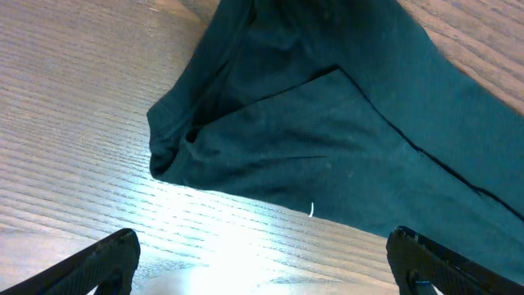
What do the fingertips have to move, sideways, up/down and forward/back, to reach the fabric near [319, 111] in inches? Positive means right and down and forward.

(2, 0, 5)

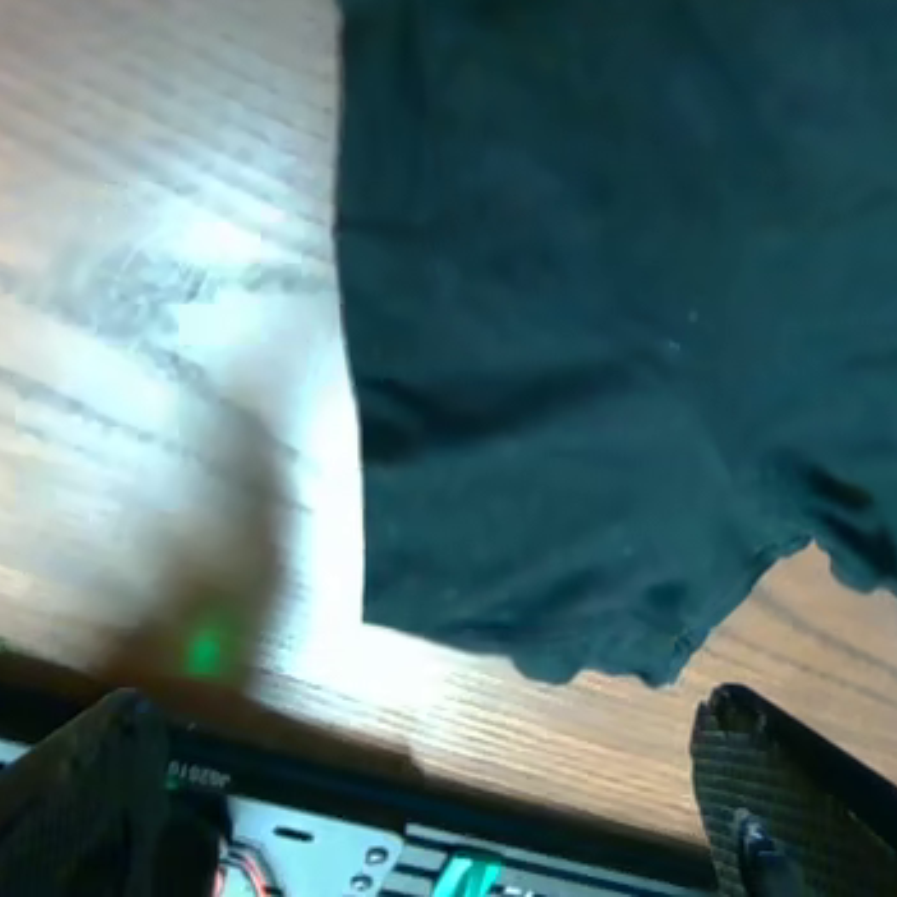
What do the fingertips have to move, sideways, up/down and forward/back, to reach the fabric near [790, 244] in inches? Use signs: + is right and down and forward.

(4, -1, 7)

